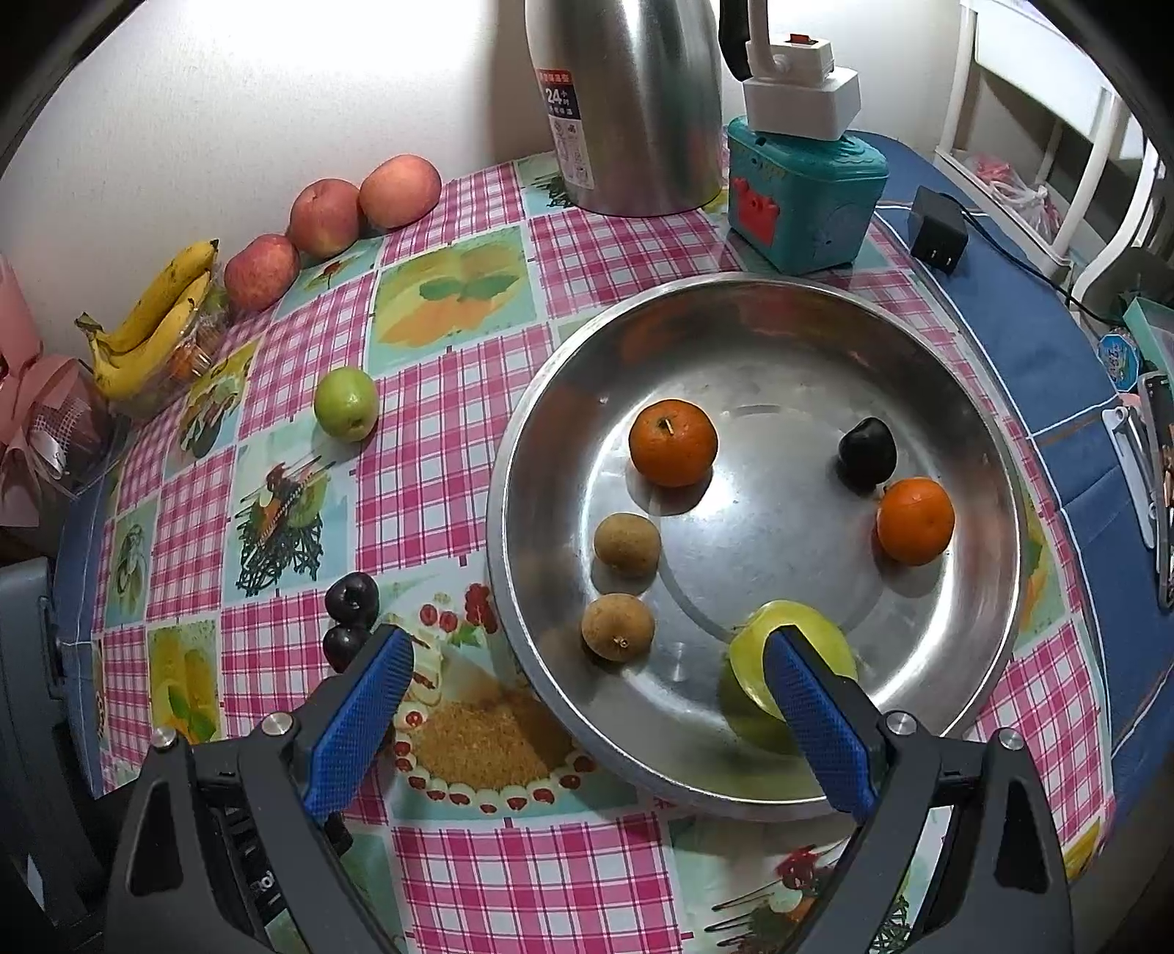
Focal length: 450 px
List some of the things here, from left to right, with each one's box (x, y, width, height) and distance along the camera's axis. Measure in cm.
- red peach: [224, 234, 75, 78]; 28.9 cm
- red peach: [287, 178, 73, 80]; 28.9 cm
- green apple: [313, 367, 66, 75]; 20.8 cm
- red peach: [359, 154, 83, 75]; 28.4 cm
- round metal tray: [488, 274, 537, 546]; 20.5 cm
- brown longan: [581, 593, 74, 70]; 15.5 cm
- brown longan: [594, 513, 67, 65]; 16.8 cm
- teal plastic box: [727, 117, 161, 157]; 17.8 cm
- green apple: [729, 600, 129, 120]; 14.2 cm

